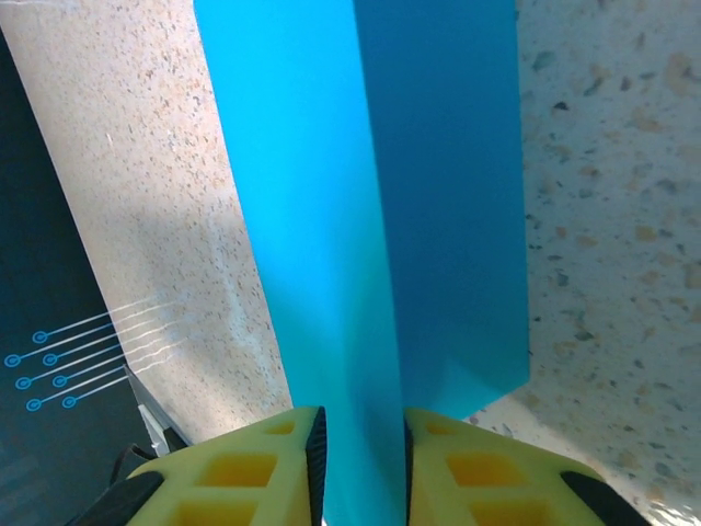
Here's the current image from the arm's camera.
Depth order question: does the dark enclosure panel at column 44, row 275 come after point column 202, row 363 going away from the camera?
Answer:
Yes.
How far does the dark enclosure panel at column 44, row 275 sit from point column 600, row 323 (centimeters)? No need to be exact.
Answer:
70 cm.
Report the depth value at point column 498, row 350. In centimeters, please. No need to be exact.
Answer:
9 cm.
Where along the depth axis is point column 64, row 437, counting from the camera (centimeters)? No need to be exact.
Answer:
63 cm.
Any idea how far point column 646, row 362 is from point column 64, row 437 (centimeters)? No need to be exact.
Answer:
77 cm.
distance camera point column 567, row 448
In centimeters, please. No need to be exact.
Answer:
9 cm.
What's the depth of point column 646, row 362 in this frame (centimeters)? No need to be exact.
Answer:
7 cm.
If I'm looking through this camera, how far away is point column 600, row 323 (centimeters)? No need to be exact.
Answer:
8 cm.
